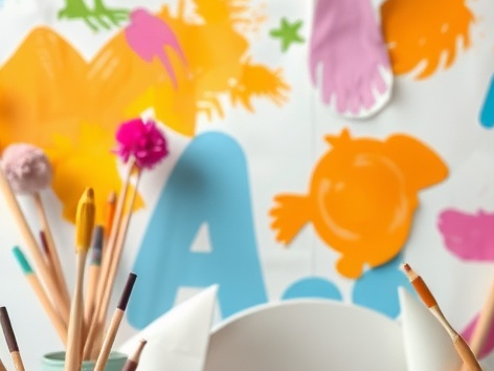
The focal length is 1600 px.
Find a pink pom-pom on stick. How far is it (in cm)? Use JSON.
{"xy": [137, 159], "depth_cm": 80.1}
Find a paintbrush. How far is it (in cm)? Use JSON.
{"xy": [74, 343], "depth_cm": 55.8}
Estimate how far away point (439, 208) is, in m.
0.86
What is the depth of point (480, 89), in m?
0.86
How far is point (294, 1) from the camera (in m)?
0.83
